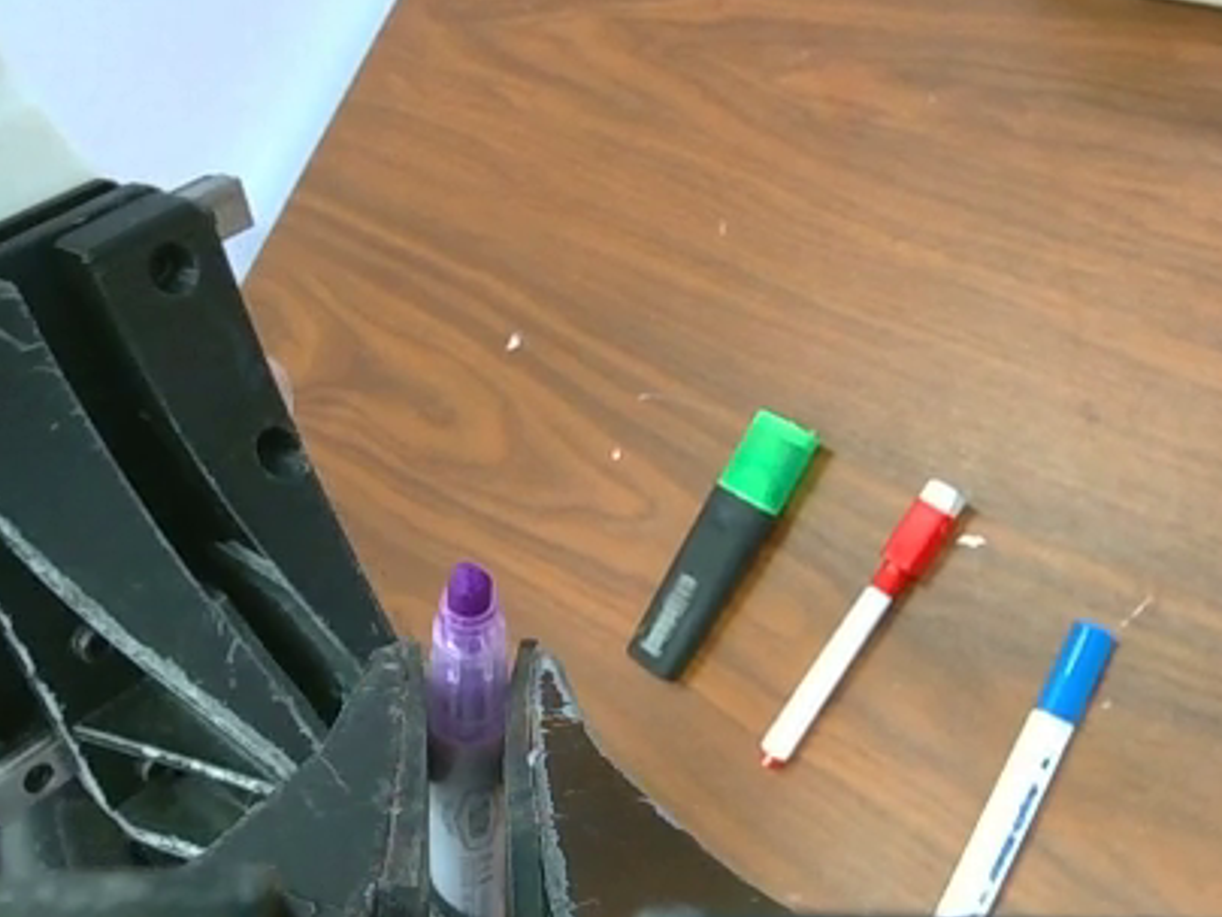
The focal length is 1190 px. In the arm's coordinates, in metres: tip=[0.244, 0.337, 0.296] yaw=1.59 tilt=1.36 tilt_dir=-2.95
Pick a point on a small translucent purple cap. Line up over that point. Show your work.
Small translucent purple cap: pixel (473, 591)
Going straight down, the gripper lands at: (1072, 896)
Gap right in the image: about 0.020 m (measured in the arm's xy plane; from this camera angle, the point appears left of the landing spot)
Gap up in the image: about 0.000 m
Image right, in the arm's axes = (cos(yaw), sin(yaw)) = (cos(1.59), sin(1.59)) = (-0.019, 1.000)
Image up, in the arm's axes = (-sin(yaw), cos(yaw)) = (-1.000, -0.019)
Move = gap right * image right + gap up * image up = 0.020 * (-0.019, 1.000) + 0.000 * (-1.000, -0.019) = (0.000, 0.020) m
New position = tip + move = (0.244, 0.337) + (0.000, 0.020) = (0.244, 0.357) m
Length of the move = sqrt(0.000^2 + 0.020^2) = 0.02000 m
Lined up to begin with (within 0.02 m)? 0.02000 >= 0.02, so no
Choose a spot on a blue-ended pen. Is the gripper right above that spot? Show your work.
Blue-ended pen: pixel (1005, 824)
Going straight down, the gripper lands at: (1072, 896)
Gap right in the image: about -0.013 m
Gap up in the image: about 0.021 m
Image right, in the arm's axes = (cos(yaw), sin(yaw)) = (cos(1.59), sin(1.59)) = (-0.019, 1.000)
Image up, in the arm's axes = (-sin(yaw), cos(yaw)) = (-1.000, -0.019)
Move = gap right * image right + gap up * image up = -0.013 * (-0.019, 1.000) + 0.021 * (-1.000, -0.019) = (-0.021, -0.013) m
New position = tip + move = (0.244, 0.337) + (-0.021, -0.013) = (0.223, 0.324) m
Length of the move = sqrt((-0.021)^2 + (-0.013)^2) = 0.025 m
Lined up (within 0.02 m)? 0.025 >= 0.02, so no
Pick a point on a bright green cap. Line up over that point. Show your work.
Bright green cap: pixel (775, 452)
Going straight down, the gripper lands at: (1072, 896)
Gap right in the image: about -0.065 m
Gap up in the image: about 0.157 m
Image right, in the arm's axes = (cos(yaw), sin(yaw)) = (cos(1.59), sin(1.59)) = (-0.019, 1.000)
Image up, in the arm's axes = (-sin(yaw), cos(yaw)) = (-1.000, -0.019)
Move = gap right * image right + gap up * image up = -0.065 * (-0.019, 1.000) + 0.157 * (-1.000, -0.019) = (-0.156, -0.068) m
New position = tip + move = (0.244, 0.337) + (-0.156, -0.068) = (0.088, 0.269) m
Length of the move = sqrt((-0.156)^2 + (-0.068)^2) = 0.170 m
Lined up to begin with (within 0.02 m)? 0.170 >= 0.02, so no
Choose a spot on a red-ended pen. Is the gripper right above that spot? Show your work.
Red-ended pen: pixel (930, 516)
Going straight down, the gripper lands at: (1072, 896)
Gap right in the image: about -0.018 m
Gap up in the image: about 0.121 m
Image right, in the arm's axes = (cos(yaw), sin(yaw)) = (cos(1.59), sin(1.59)) = (-0.019, 1.000)
Image up, in the arm's axes = (-sin(yaw), cos(yaw)) = (-1.000, -0.019)
Move = gap right * image right + gap up * image up = -0.018 * (-0.019, 1.000) + 0.121 * (-1.000, -0.019) = (-0.121, -0.020) m
New position = tip + move = (0.244, 0.337) + (-0.121, -0.020) = (0.123, 0.317) m
Length of the move = sqrt((-0.121)^2 + (-0.020)^2) = 0.123 m
Lined up (within 0.02 m)? 0.123 >= 0.02, so no
